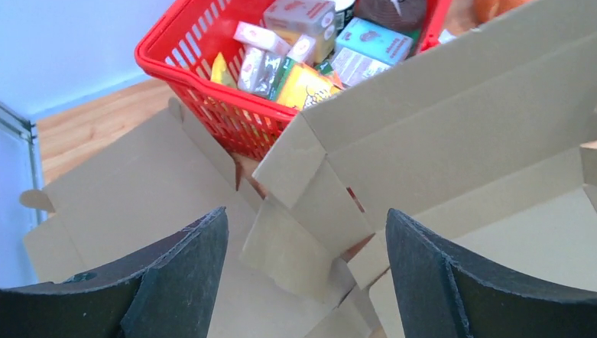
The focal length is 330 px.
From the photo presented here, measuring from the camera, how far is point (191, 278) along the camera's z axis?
0.102 meters

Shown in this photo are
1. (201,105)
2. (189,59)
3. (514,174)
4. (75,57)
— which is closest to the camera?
(514,174)

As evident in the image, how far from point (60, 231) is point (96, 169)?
0.116 metres

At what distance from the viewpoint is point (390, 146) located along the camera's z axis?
0.924 feet

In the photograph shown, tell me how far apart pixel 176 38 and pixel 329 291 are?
40.0 cm

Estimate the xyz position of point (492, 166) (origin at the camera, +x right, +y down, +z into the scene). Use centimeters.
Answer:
(20.6, -0.3, 34.2)

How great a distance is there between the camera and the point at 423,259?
10.0cm

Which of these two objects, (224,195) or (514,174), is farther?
(224,195)

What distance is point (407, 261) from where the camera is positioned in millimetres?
115

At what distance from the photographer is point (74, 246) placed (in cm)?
53.1

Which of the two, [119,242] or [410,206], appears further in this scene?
[119,242]

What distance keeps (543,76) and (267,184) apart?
23.4 cm

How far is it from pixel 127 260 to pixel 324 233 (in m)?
0.287

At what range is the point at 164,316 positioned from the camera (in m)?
0.084

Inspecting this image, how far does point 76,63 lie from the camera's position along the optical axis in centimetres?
63.1

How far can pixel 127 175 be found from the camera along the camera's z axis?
583mm

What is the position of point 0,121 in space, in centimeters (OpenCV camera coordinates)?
(-55.5, -8.9, 62.9)

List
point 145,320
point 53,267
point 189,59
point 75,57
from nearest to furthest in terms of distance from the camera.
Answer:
point 145,320 → point 189,59 → point 53,267 → point 75,57

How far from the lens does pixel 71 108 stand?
665mm

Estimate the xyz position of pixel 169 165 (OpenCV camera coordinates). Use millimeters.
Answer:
(-226, -6, 586)

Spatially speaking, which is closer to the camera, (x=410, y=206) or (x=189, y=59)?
(x=410, y=206)

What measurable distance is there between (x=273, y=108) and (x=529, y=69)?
0.723ft

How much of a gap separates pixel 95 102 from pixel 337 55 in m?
0.488
